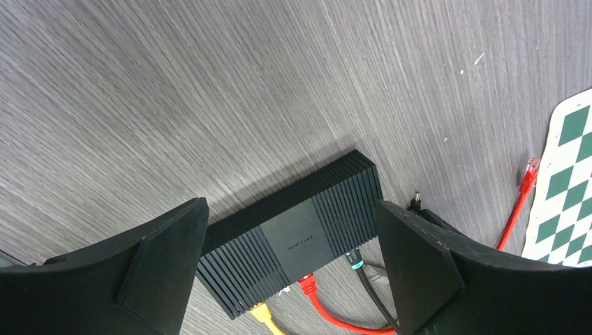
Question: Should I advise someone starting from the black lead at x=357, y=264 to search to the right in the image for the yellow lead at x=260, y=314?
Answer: No.

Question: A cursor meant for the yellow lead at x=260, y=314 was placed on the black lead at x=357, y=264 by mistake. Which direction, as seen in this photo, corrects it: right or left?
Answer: Left.

